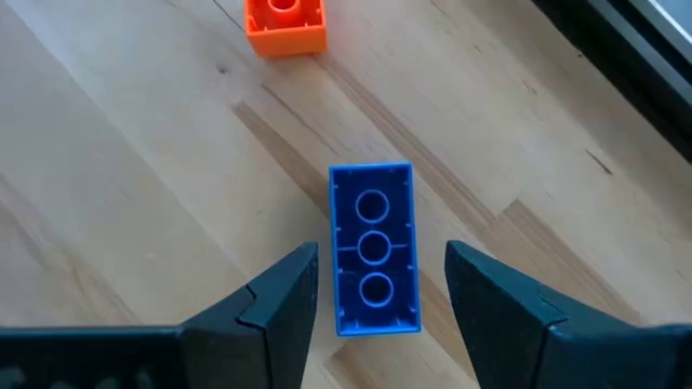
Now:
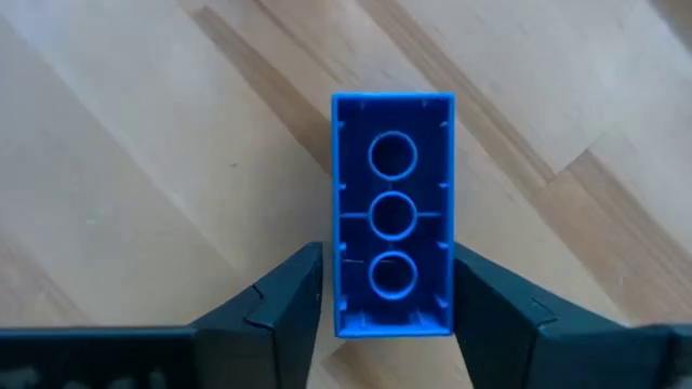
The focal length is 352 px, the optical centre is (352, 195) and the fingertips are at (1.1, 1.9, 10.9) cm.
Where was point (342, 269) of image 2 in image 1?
[340, 287]
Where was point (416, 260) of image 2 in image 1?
[392, 279]
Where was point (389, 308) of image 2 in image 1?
[375, 314]
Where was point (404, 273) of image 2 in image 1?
[385, 288]
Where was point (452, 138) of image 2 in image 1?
[412, 193]
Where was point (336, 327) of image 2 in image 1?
[338, 329]
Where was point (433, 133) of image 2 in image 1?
[399, 190]
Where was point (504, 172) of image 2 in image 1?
[457, 215]
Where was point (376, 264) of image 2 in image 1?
[364, 282]
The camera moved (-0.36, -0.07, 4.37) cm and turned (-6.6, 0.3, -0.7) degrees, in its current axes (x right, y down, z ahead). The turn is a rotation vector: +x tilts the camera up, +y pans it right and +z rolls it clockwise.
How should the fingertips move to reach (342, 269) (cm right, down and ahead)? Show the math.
Same point in image 1: (340, 287)
Lens distortion: small
With the camera's turn undone = (340, 287) rotated by (6.6, -0.3, 0.7) degrees = (338, 245)
Parallax in y = 245 - 269 = -24 px
Pixels from centre = 245 - 195 = 50 px
Depth = (focal length * move down - pixels from centre * move ahead) / parallax = (352 * (-0.07) - 50 * 4.37) / (-24) = (-24.64 - 218.5) / (-24) = -243.14 / (-24) = 10.1 cm
Right of the camera = (x - centre x) * depth / focal length = (342 - 352) * 10.1 / 352 = -0.3 cm
Down from the camera = (y - centre y) * depth / focal length = (269 - 195) * 10.1 / 352 = 2.1 cm
Offset = (right, down, depth) - fingertips = (-0.3, 2.1, 10.1) - (1.1, 1.9, 10.9) = (-1.4, 0.2, -0.8) cm
Between the fingers? yes
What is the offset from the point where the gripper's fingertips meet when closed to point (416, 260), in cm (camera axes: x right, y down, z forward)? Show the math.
Same point in image 1: (392, 279)
Lens distortion: small
With the camera's turn undone = (392, 279) rotated by (6.6, -0.3, 0.7) degrees = (389, 238)
Parallax in x = 389 - 416 = -27 px
Pixels from centre = 389 - 352 = 37 px
Depth = (focal length * move right - pixels from centre * move ahead) / parallax = (352 * (-0.36) - 37 * 4.37) / (-27) = (-126.72 - 161.69) / (-27) = -288.41 / (-27) = 10.7 cm
Right of the camera = (x - centre x) * depth / focal length = (416 - 352) * 10.7 / 352 = 1.9 cm
Down from the camera = (y - centre y) * depth / focal length = (260 - 195) * 10.7 / 352 = 2.0 cm
Offset = (right, down, depth) - fingertips = (1.9, 2.0, 10.7) - (1.1, 1.9, 10.9) = (0.8, 0.1, -0.2) cm
Between the fingers? yes
